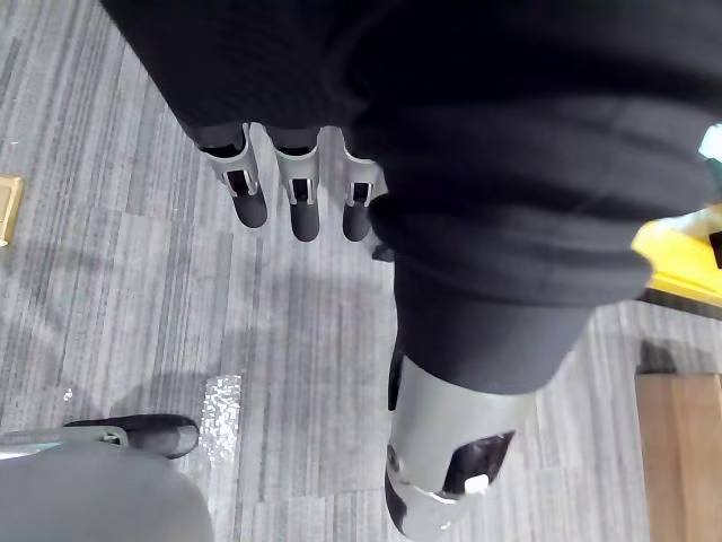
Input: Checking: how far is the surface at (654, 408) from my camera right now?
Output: ~1.042 metres
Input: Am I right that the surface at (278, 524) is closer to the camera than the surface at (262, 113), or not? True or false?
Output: false
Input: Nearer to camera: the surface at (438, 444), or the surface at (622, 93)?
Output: the surface at (622, 93)
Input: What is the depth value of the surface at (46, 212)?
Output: ~0.536 metres
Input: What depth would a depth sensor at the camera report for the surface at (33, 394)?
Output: ~0.487 metres
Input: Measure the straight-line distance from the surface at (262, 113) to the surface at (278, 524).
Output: ~0.680 metres
